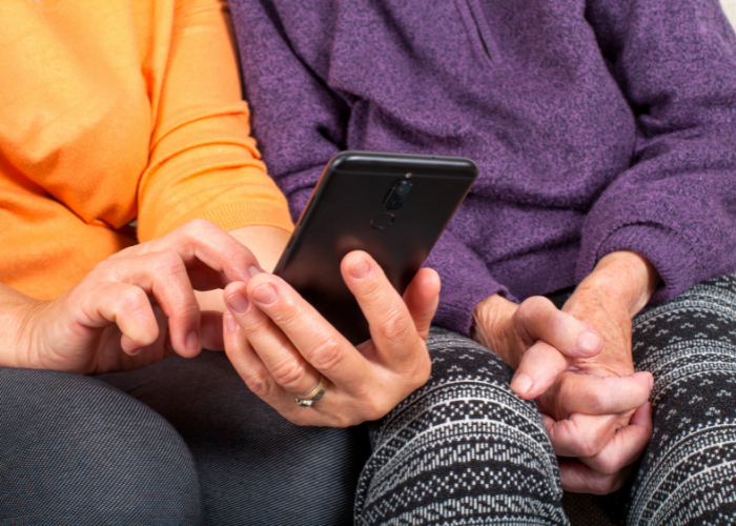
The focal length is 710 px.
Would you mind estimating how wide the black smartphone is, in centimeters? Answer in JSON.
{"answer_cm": 7.2}
